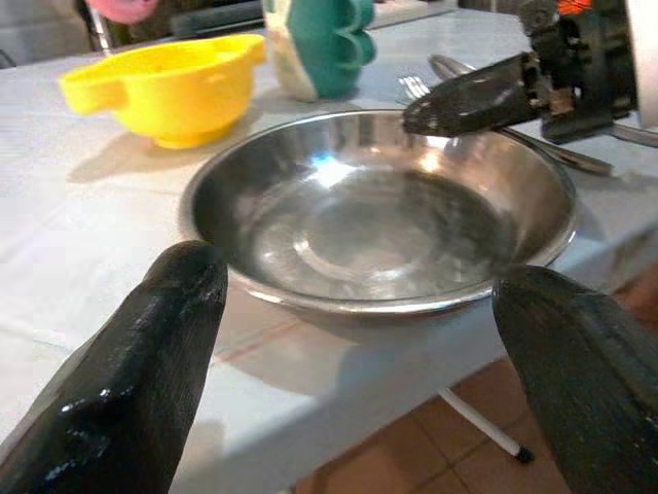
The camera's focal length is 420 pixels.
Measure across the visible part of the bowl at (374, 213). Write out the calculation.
Real size ≈ 14.7 cm
Opposite edges: (181, 213), (574, 213)
Size in pixels = 574 - 181 = 393 px
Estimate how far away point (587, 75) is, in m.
0.171
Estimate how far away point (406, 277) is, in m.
0.178
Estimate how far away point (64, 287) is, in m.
0.187
